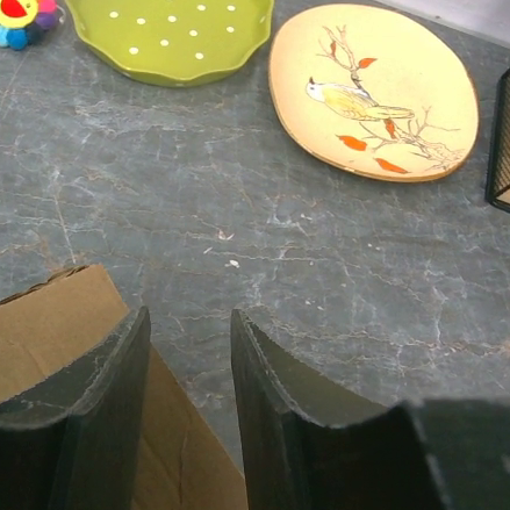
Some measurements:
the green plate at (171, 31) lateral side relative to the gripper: Left
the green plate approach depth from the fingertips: 14.0 in
